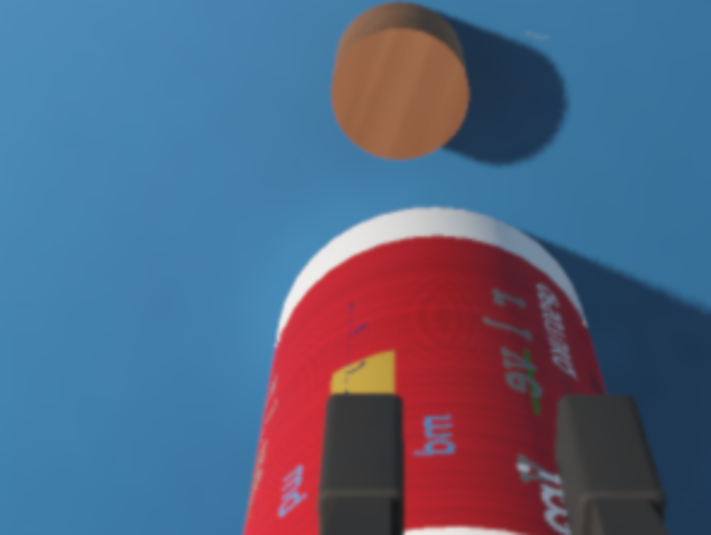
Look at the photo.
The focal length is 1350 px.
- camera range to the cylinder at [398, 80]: 0.259 metres
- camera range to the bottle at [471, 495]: 0.196 metres
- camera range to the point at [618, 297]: 0.300 metres
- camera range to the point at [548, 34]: 0.275 metres
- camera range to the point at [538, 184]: 0.289 metres
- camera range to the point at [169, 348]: 0.309 metres
